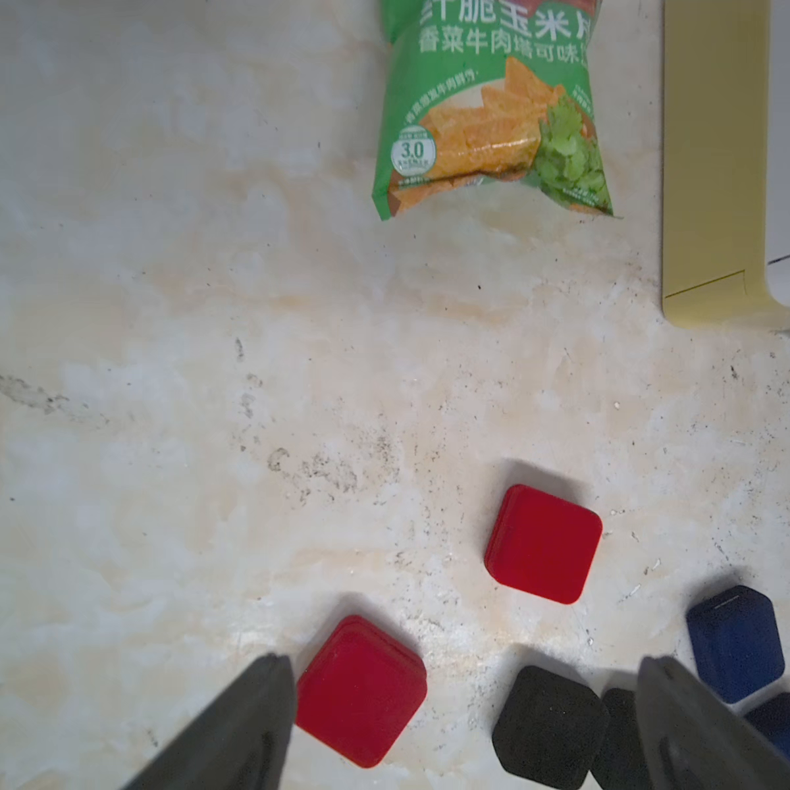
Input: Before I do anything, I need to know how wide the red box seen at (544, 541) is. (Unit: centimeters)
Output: 6.1 cm
